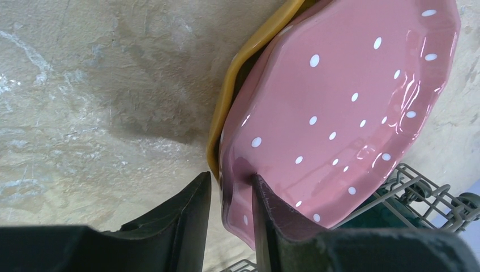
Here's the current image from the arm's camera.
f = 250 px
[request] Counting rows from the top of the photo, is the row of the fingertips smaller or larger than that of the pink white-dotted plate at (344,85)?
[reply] larger
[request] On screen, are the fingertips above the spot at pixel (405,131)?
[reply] no
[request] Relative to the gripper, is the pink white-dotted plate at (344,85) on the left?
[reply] no
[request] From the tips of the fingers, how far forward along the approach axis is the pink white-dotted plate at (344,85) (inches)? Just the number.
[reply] 2.4
